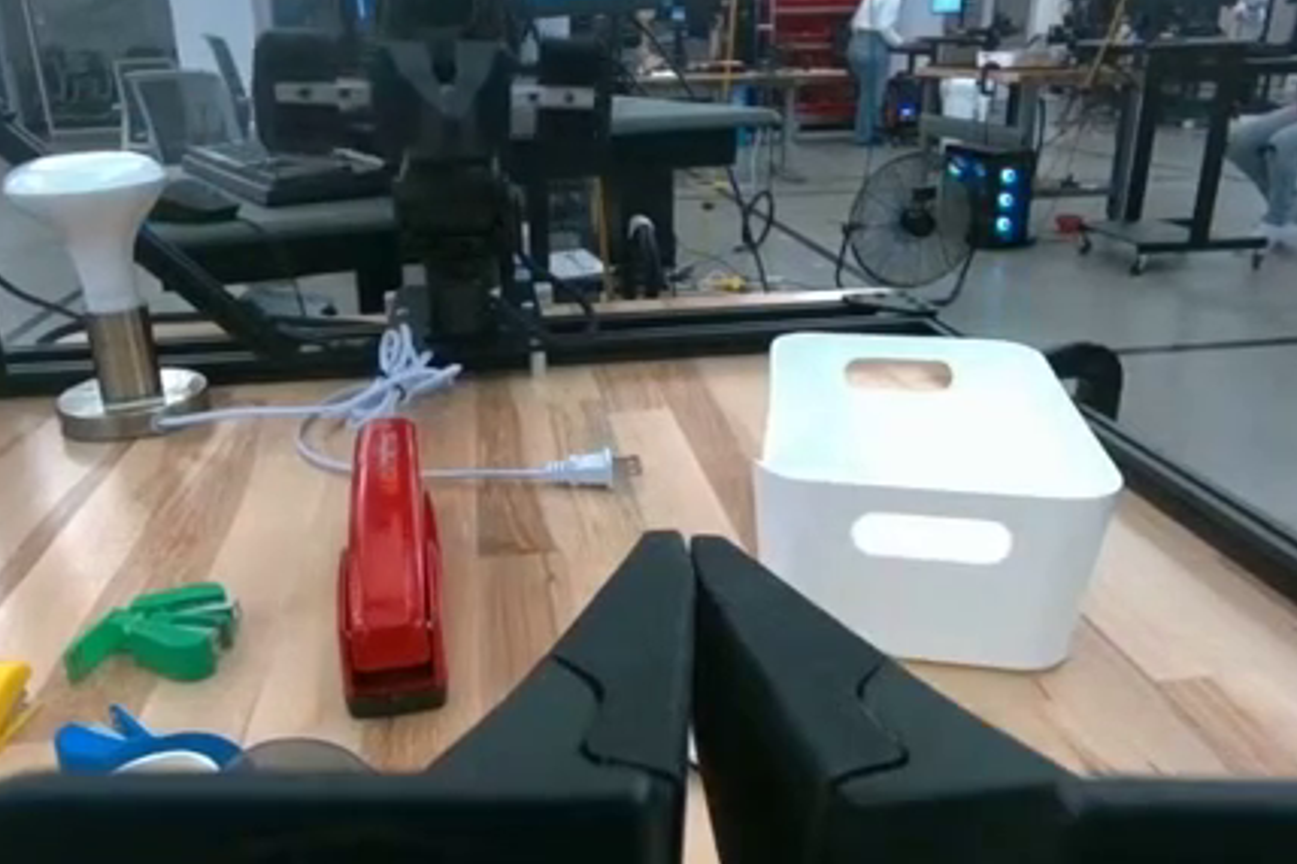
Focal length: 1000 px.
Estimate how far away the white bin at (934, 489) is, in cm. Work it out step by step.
Real size ≈ 13.0 cm
Edge pixels: (754, 479), (1107, 516)
Apparent size = √((1107 − 754)² + (516 − 479)²) = 355 px
Depth = focal length × real size ÷ apparent size = 1000 × 13.0 ÷ 355 = 36.6 cm
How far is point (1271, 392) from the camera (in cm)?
319.9
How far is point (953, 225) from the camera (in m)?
4.33
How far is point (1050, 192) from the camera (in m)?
5.14
